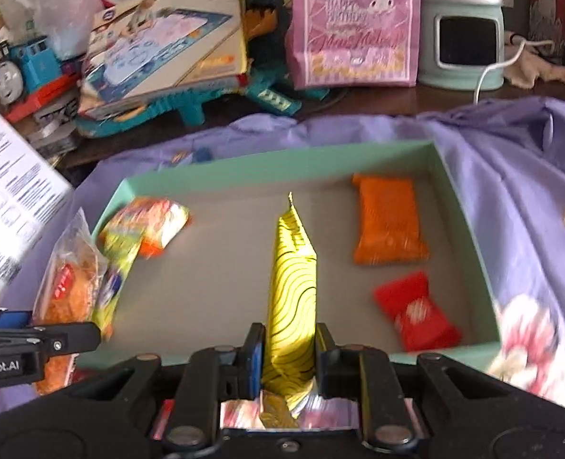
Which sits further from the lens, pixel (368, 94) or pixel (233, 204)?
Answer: Pixel (368, 94)
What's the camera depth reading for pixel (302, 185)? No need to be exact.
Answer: 16 inches
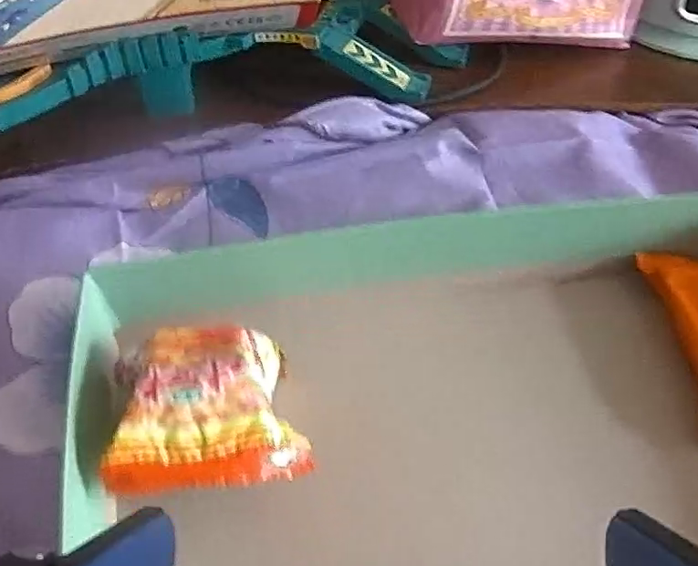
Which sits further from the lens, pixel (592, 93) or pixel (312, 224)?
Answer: Pixel (592, 93)
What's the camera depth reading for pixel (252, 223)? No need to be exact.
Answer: 16 inches
